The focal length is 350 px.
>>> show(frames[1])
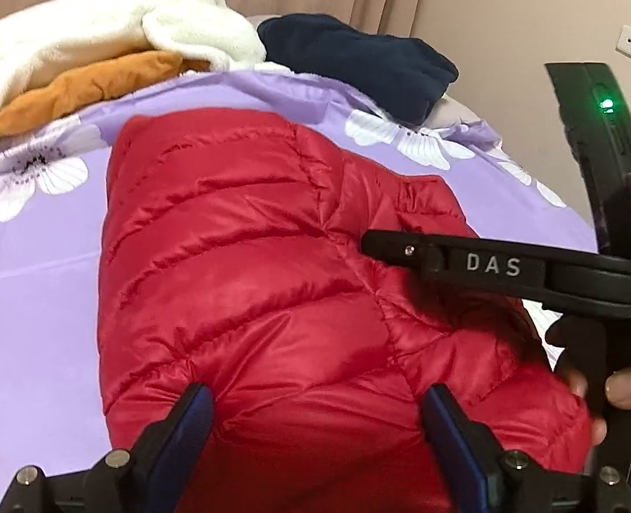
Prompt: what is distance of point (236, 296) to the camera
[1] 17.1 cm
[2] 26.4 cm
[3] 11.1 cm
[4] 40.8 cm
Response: 3

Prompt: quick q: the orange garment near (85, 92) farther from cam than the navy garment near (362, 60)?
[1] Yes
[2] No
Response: 2

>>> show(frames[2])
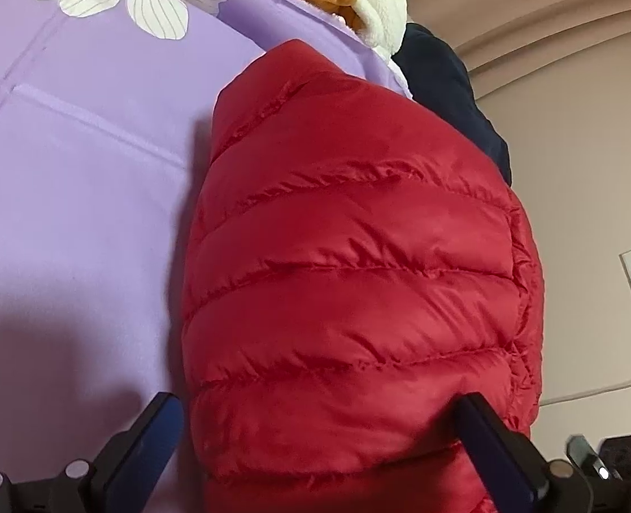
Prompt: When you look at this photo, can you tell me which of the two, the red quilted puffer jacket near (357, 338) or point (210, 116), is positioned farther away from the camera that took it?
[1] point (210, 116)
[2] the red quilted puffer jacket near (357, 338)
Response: 1

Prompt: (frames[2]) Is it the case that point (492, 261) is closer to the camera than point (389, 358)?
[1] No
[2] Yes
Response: 1

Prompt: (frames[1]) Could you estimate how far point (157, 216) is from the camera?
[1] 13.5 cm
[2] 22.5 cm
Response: 1

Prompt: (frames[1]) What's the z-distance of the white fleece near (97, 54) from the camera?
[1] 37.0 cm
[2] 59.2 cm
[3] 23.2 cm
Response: 1

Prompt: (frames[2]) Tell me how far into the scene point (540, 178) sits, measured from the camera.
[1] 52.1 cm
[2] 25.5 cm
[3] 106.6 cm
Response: 3

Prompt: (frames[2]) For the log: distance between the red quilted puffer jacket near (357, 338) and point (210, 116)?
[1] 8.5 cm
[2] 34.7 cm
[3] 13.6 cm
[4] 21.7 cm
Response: 4

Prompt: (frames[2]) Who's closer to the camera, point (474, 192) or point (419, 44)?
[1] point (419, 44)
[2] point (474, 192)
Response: 2

